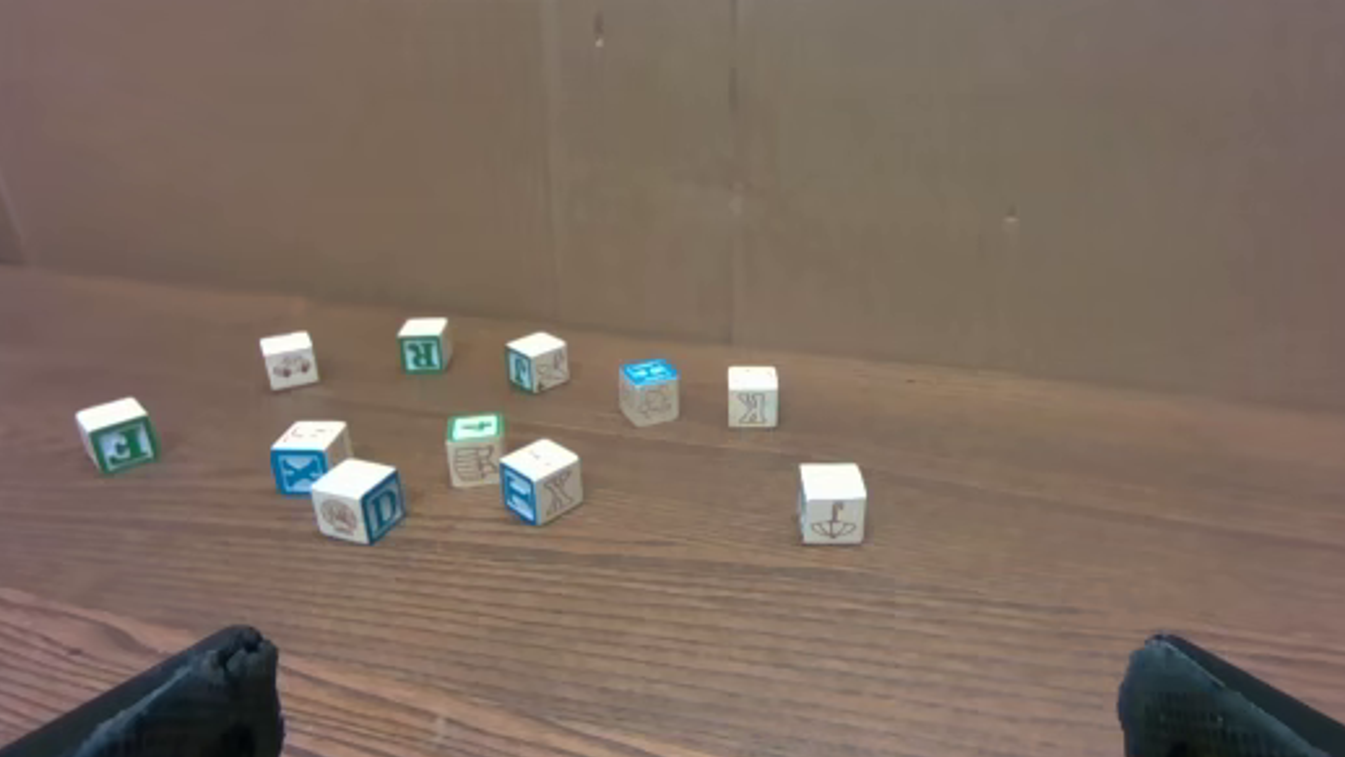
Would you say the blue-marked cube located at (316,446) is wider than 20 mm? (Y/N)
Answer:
Y
